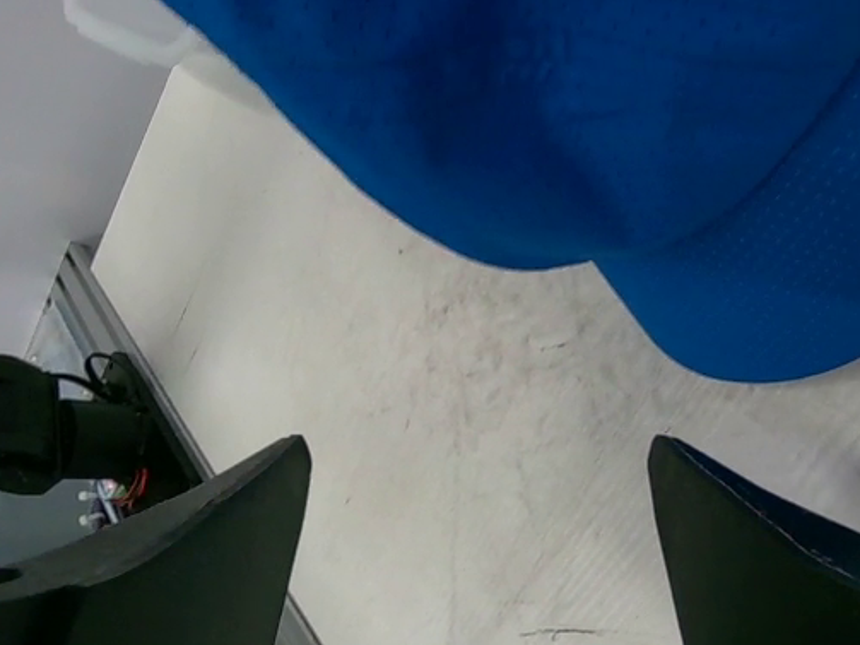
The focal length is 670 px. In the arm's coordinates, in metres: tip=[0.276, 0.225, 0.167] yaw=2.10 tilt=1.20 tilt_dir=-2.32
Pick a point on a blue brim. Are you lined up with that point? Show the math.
Blue brim: pixel (816, 267)
Where the gripper would land if lowered vertically: (709, 487)
Offset right in the image ≈ 0.061 m
Offset up in the image ≈ 0.057 m
Image right, in the arm's axes = (cos(yaw), sin(yaw)) = (cos(2.10), sin(2.10)) = (-0.505, 0.863)
Image up, in the arm's axes = (-sin(yaw), cos(yaw)) = (-0.863, -0.505)
Move = offset right · image right + offset up · image up = 0.061 · (-0.505, 0.863) + 0.057 · (-0.863, -0.505) = (-0.080, 0.024) m
New position = tip + move = (0.276, 0.225) + (-0.080, 0.024) = (0.196, 0.249) m
Length of the move = √((-0.080)² + 0.024²) = 0.084 m
Lined up (within 0.02 m)? 0.084 ≥ 0.02, so no
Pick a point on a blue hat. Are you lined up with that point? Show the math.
Blue hat: pixel (703, 129)
Where the gripper would land if lowered vertically: (709, 487)
Offset right in the image ≈ 0.054 m
Offset up in the image ≈ 0.066 m
Image right, in the arm's axes = (cos(yaw), sin(yaw)) = (cos(2.10), sin(2.10)) = (-0.505, 0.863)
Image up, in the arm's axes = (-sin(yaw), cos(yaw)) = (-0.863, -0.505)
Move = offset right · image right + offset up · image up = 0.054 · (-0.505, 0.863) + 0.066 · (-0.863, -0.505) = (-0.084, 0.013) m
New position = tip + move = (0.276, 0.225) + (-0.084, 0.013) = (0.192, 0.238) m
Length of the move = √((-0.084)² + 0.013²) = 0.085 m
Lined up (within 0.02 m)? 0.085 ≥ 0.02, so no
